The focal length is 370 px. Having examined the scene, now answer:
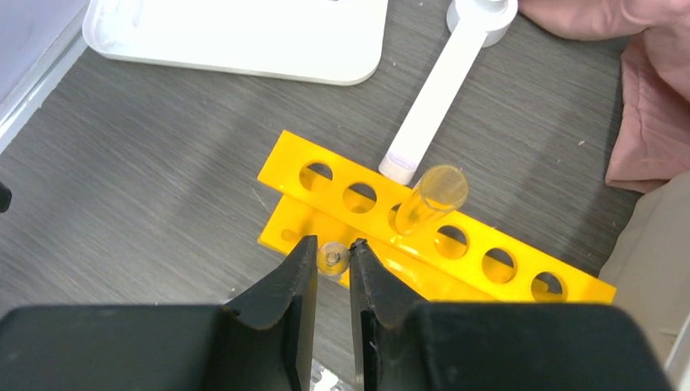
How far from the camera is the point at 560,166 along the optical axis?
328 millimetres

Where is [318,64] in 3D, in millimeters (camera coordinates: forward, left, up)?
(346, 25, 123)

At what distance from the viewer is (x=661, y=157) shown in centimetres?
30.2

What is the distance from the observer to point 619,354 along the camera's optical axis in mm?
31

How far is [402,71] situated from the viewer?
353mm

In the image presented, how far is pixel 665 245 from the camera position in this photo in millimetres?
237

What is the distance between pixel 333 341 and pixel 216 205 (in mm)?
158

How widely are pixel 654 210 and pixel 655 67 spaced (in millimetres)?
126

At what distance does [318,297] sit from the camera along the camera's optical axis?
30.9 centimetres

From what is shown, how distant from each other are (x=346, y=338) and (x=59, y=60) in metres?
0.402

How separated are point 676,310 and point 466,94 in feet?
0.743

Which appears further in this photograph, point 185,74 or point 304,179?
point 185,74

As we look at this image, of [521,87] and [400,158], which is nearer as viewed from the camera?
[400,158]

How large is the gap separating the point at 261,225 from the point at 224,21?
0.690 ft

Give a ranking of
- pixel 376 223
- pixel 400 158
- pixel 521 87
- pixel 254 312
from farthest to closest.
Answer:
pixel 521 87
pixel 400 158
pixel 376 223
pixel 254 312

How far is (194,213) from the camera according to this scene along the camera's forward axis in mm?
329

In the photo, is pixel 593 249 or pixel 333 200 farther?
pixel 593 249

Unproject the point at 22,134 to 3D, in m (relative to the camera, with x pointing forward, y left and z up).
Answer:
(0.352, 0.317, 0.060)

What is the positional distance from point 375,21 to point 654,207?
281mm

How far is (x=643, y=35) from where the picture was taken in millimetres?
299

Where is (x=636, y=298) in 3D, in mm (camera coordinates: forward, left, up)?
(232, -185, -65)

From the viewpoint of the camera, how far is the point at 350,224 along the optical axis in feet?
0.760

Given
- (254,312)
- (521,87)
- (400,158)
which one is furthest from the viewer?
(521,87)
